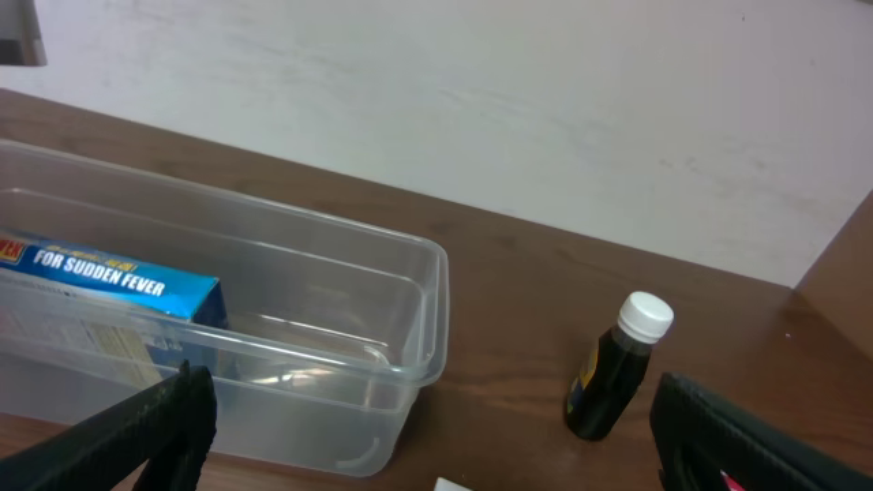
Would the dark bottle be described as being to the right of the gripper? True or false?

True

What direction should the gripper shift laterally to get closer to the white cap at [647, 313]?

Right

